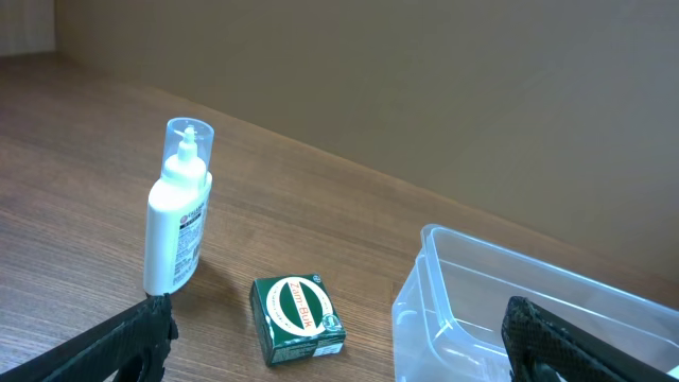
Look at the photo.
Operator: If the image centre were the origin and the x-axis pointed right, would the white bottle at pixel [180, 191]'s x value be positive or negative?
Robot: negative
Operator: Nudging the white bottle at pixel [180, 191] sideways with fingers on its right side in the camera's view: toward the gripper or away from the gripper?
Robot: away from the gripper
